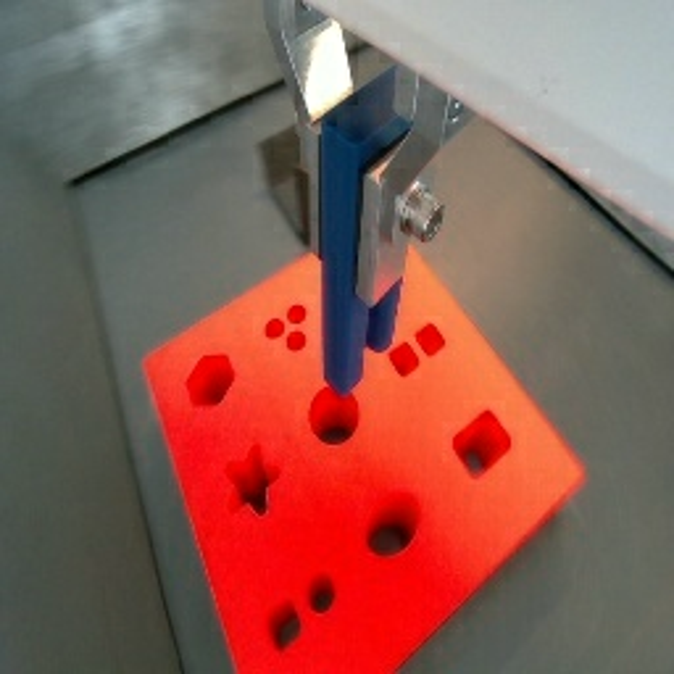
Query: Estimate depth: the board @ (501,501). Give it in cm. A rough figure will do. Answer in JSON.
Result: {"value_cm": 26}
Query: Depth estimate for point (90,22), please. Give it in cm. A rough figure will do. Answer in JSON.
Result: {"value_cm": 49}
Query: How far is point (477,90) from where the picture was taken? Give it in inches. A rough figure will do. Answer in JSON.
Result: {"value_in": 3}
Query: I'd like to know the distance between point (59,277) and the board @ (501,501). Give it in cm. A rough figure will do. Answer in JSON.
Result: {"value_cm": 41}
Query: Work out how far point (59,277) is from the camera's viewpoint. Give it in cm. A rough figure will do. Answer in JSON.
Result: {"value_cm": 39}
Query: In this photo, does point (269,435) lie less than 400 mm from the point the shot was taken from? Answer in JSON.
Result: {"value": true}
